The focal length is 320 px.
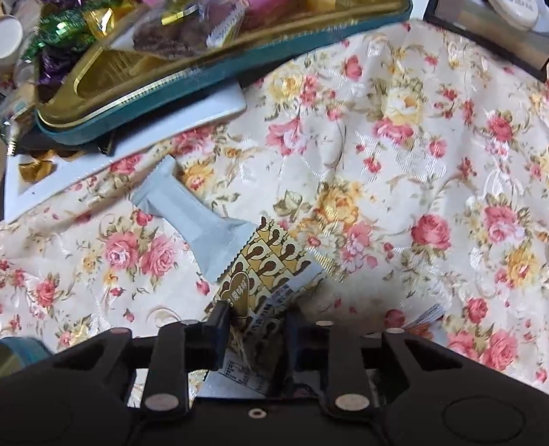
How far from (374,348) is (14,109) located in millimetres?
299

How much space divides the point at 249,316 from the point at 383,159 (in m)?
0.126

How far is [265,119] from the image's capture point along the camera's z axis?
19.9 centimetres

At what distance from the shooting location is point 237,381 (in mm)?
165

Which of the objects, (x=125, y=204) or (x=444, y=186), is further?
(x=125, y=204)

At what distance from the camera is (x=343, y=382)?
64 mm

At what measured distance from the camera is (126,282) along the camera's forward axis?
19.5 cm

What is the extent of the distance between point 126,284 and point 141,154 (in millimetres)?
87

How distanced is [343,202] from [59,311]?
8.48 inches

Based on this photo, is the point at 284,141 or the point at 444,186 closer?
the point at 444,186

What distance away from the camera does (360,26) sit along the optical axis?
18.9 centimetres

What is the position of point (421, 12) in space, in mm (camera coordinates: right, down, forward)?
(134, -189, 223)

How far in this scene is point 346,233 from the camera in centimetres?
18.6

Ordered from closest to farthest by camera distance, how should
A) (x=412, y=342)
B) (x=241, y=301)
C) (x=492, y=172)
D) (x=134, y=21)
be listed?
1. (x=412, y=342)
2. (x=241, y=301)
3. (x=134, y=21)
4. (x=492, y=172)

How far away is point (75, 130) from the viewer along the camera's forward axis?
170 mm

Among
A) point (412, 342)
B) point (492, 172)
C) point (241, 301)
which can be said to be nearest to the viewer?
point (412, 342)

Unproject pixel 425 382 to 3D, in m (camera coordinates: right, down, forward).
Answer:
(0.033, 0.034, 0.059)

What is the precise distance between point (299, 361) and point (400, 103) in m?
0.175

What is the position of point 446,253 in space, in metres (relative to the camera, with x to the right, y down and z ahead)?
(0.102, 0.018, 0.173)

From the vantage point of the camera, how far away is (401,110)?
0.193 m

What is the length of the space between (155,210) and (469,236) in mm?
195

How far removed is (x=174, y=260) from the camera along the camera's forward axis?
0.194 m

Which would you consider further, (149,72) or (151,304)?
(151,304)
